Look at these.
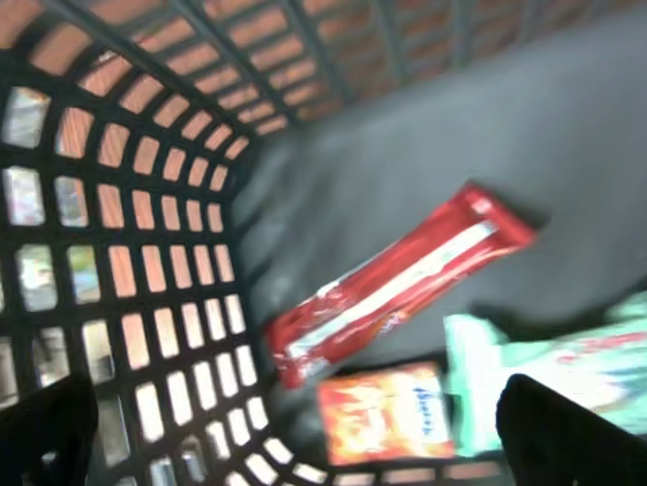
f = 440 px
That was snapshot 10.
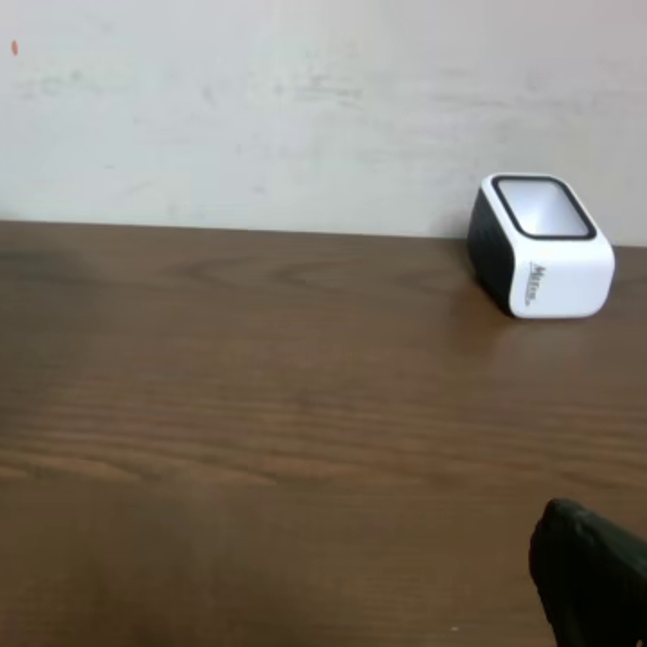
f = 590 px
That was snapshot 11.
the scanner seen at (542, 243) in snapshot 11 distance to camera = 0.452 m
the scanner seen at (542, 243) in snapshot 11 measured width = 0.114 m
